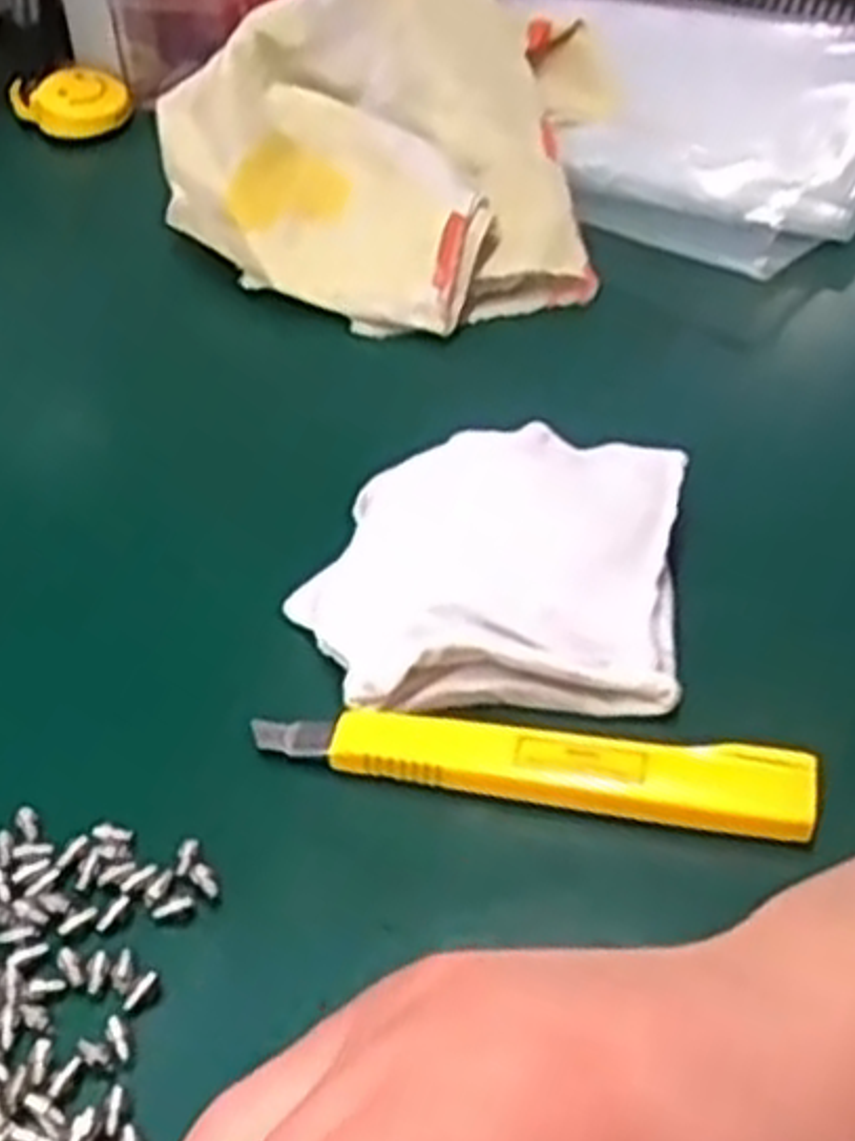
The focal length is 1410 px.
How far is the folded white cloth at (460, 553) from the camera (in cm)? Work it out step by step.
Edges: (282, 607), (675, 604)
Real span across the view ≈ 10.6 cm
Span in the image = √((675 - 282)² + (607 - 604)²) = 393 px
Depth = focal length · real span / span in the image = 1410 · 10.6 / 393 = 38.0 cm
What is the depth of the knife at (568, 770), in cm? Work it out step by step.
Edges: (250, 723), (820, 799)
Real span across the view ≈ 14.1 cm
Span in the image = √((820 - 250)² + (799 - 723)²) = 575 px
Depth = focal length · real span / span in the image = 1410 · 14.1 / 575 = 34.6 cm
